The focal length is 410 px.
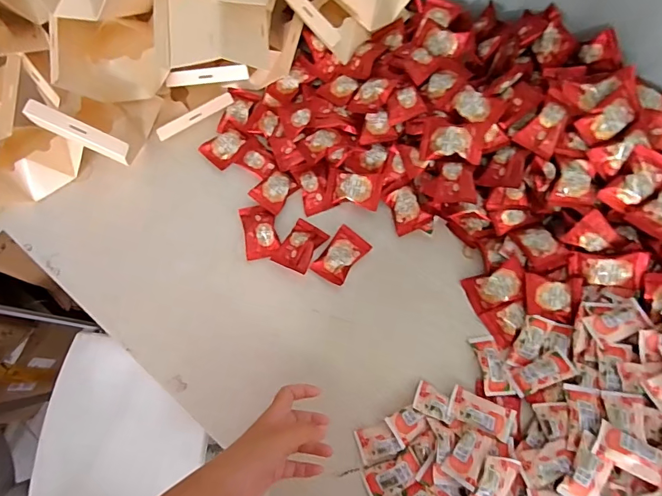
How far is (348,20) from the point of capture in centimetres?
62.4

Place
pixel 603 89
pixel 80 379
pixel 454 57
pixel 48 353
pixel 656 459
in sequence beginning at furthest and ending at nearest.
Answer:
pixel 48 353 > pixel 80 379 > pixel 454 57 > pixel 603 89 > pixel 656 459

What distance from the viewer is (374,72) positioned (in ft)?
2.06

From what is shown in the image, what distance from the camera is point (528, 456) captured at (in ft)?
1.63

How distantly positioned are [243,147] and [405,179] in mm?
250

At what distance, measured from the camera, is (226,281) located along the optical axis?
588 mm

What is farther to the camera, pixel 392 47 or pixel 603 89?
pixel 392 47

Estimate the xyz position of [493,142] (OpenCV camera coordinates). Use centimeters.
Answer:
(21.4, -14.0, 56.9)

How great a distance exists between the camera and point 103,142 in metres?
0.51

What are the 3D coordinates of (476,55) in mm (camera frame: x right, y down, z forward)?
(202, -271, 598)

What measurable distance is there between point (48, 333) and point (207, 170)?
2.456ft

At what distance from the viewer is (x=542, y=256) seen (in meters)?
0.56

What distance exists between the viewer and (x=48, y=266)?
578 millimetres

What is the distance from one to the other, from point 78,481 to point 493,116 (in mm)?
959

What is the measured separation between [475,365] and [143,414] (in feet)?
2.09

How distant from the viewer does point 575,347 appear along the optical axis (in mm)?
546

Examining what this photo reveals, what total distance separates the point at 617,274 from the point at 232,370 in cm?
51.0

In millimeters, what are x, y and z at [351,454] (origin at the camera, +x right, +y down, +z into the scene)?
(24, 259, 520)

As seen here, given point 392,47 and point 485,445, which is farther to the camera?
point 392,47

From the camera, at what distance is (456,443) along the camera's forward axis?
0.51 meters

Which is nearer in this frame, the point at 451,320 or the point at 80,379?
the point at 451,320

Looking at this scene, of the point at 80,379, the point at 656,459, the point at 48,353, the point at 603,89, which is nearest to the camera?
the point at 656,459

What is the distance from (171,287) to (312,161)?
27.4 cm
